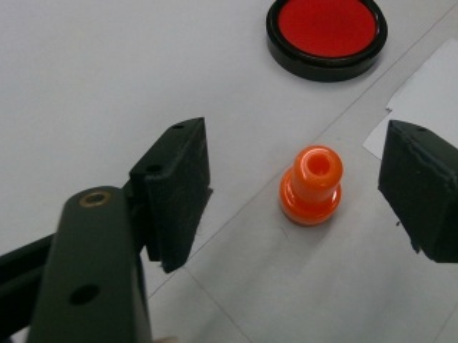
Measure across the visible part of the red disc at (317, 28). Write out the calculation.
Actual size ≈ 5.5 cm
Opposite edges: (279, 28), (377, 28)
Apparent size = 377 - 279 = 98 px
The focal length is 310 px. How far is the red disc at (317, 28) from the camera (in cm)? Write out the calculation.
Distance from the camera = focal length · actual size / apparent size = 310 · 5.5 / 98 = 17.4 cm
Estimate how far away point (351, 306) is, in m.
0.124
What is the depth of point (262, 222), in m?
0.138
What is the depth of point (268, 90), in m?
0.169
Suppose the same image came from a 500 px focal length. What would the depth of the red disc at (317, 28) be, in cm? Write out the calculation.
Distance from the camera = focal length · actual size / apparent size = 500 · 5.5 / 98 = 28.1 cm
